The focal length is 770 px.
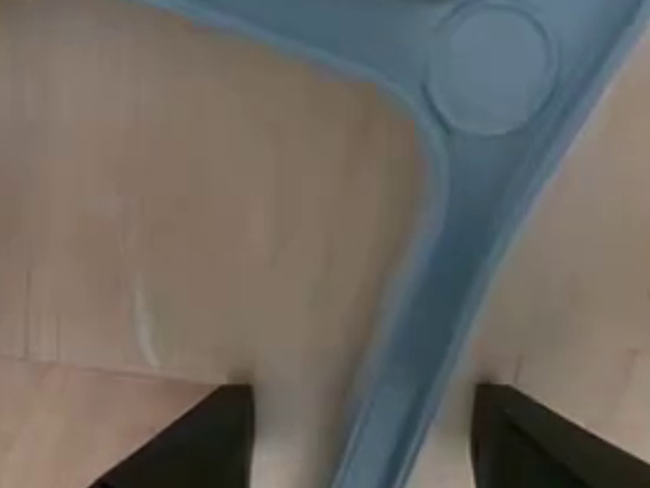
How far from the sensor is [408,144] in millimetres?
88

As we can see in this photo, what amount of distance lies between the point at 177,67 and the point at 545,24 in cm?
4.0

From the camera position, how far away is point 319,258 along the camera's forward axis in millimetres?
92

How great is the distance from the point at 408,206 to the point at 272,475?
41 millimetres

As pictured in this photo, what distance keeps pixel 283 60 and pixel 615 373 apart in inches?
2.28

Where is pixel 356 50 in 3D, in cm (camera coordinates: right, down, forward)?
(0.3, -2.1, 8.4)

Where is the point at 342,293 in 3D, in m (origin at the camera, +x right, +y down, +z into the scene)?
(0.002, 0.006, 0.093)

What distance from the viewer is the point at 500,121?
0.287ft

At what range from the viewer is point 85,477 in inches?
3.92

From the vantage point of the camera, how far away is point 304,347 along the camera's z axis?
9.5 cm

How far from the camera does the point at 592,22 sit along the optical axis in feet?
0.28

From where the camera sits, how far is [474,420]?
103mm

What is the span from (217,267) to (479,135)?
0.112ft

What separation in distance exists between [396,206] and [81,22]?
4.0 cm

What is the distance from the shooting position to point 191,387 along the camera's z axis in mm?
96

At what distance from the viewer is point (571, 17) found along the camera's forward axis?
0.277 feet

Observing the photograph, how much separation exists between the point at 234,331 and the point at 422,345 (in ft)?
0.08

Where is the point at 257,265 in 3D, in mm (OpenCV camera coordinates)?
(-8, 3, 91)
